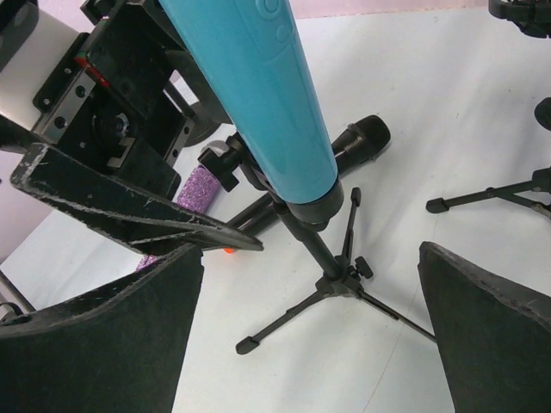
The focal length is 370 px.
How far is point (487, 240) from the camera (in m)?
0.346
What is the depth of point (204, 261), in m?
0.466
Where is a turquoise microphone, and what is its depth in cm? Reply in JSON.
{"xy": [238, 33], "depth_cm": 9.9}
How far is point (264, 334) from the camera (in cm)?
37.1
